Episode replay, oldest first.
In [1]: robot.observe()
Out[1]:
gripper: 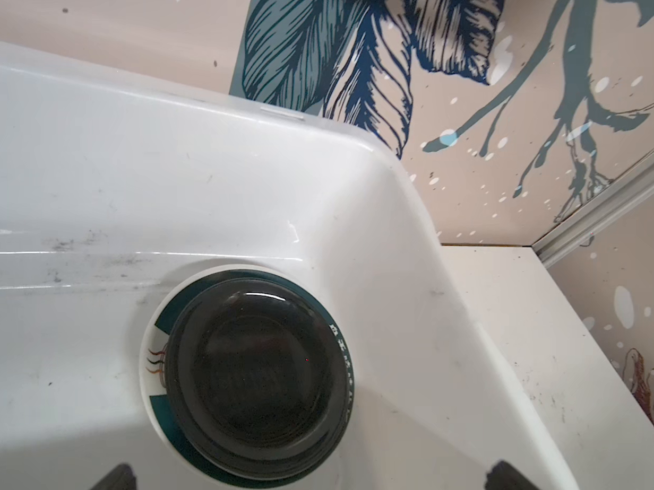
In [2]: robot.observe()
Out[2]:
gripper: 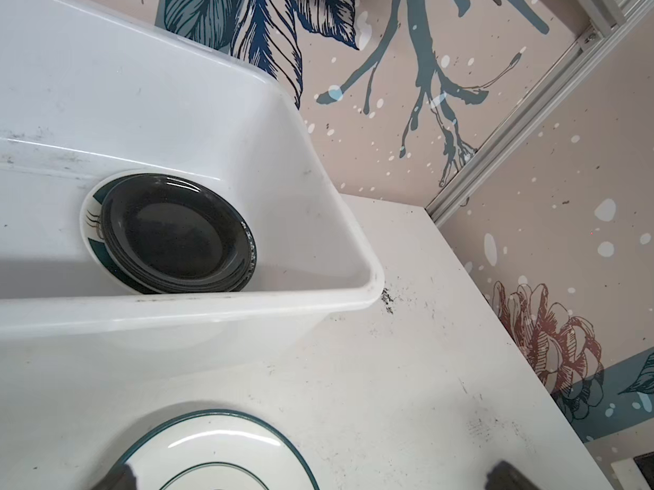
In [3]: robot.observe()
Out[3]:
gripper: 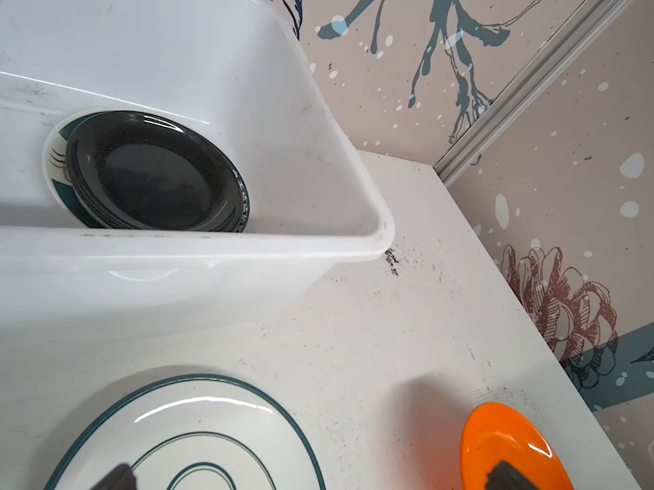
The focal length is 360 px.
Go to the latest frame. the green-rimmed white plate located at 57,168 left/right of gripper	left
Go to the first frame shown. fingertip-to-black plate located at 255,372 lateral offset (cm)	4.3 left
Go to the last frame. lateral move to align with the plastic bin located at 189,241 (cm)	5.4 left
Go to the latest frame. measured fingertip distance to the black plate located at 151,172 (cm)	32.2
